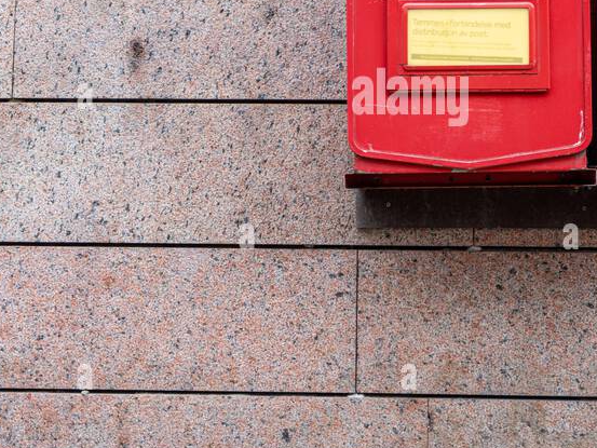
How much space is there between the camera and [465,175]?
10.5ft

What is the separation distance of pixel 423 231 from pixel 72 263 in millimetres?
1440

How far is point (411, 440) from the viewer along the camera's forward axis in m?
3.80

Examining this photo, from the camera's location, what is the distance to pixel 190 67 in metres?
3.95

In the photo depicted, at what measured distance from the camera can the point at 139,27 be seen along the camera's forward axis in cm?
398

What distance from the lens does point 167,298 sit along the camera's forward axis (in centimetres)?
397

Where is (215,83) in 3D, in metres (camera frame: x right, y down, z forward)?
(-0.34, -0.58, 3.93)

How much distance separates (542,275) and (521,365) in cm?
36

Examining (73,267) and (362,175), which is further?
(73,267)

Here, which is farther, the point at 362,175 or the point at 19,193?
the point at 19,193

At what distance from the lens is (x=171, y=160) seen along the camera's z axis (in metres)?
3.96

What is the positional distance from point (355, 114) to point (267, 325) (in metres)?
1.09

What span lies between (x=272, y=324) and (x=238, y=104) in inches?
35.7

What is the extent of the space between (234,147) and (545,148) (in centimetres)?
135

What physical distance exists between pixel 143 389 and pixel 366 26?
5.79 ft

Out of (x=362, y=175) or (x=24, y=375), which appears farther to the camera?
(x=24, y=375)

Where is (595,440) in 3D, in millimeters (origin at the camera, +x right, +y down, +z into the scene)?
(1167, 853, 3693)

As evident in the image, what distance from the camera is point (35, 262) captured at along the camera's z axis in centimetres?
406

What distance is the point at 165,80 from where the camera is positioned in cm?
397

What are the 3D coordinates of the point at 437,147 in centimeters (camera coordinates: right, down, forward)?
(47, -26, 317)

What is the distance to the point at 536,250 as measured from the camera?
3739 millimetres
